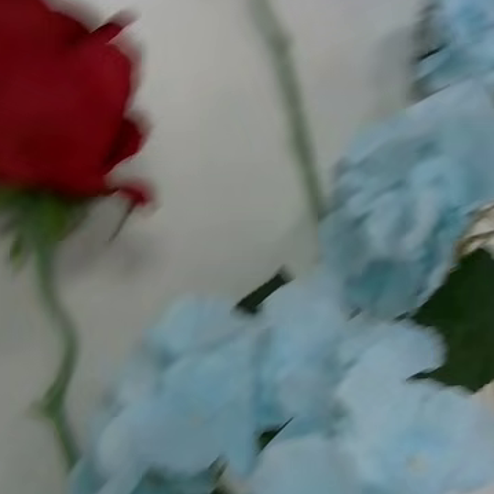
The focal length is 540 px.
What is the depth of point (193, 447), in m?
0.176
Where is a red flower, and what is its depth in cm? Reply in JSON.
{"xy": [14, 86], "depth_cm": 15.9}
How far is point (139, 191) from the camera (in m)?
0.194
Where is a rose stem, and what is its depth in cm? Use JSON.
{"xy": [263, 13], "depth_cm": 31.1}
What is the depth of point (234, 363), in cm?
19.6
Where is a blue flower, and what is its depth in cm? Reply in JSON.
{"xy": [401, 208], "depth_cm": 26.7}
